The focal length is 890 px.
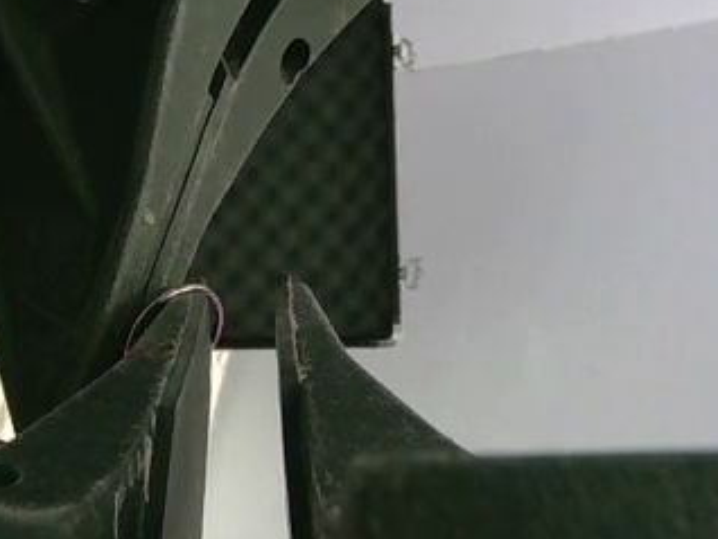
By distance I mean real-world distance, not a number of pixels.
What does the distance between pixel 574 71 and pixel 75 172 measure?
31.79 inches

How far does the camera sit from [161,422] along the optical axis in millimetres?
90

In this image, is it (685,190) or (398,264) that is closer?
(398,264)

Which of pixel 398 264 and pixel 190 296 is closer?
pixel 190 296

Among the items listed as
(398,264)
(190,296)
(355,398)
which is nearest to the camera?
(355,398)

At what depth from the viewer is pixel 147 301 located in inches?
5.55

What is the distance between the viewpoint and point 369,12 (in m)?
0.719

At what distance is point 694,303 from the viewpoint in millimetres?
737

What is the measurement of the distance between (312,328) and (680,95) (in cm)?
78.3

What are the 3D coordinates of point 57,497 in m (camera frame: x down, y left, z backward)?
(0.017, 0.023, -0.067)

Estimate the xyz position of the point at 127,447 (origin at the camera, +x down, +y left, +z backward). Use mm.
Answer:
(16, 22, -82)

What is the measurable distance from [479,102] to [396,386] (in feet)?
1.014

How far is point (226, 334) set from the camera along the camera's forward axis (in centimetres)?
73.6

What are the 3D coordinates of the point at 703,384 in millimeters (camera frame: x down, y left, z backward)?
(86, -260, -707)

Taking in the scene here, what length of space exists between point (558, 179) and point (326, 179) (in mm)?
239

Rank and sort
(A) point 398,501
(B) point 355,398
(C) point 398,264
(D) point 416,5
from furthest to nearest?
1. (D) point 416,5
2. (C) point 398,264
3. (B) point 355,398
4. (A) point 398,501

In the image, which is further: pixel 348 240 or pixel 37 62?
pixel 348 240

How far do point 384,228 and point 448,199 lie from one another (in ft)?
0.563

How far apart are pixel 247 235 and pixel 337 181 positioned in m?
0.088

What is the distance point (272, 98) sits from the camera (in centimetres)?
16.1

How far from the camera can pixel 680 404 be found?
708 mm

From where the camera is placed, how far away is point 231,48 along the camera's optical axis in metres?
0.153

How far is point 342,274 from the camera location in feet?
2.394
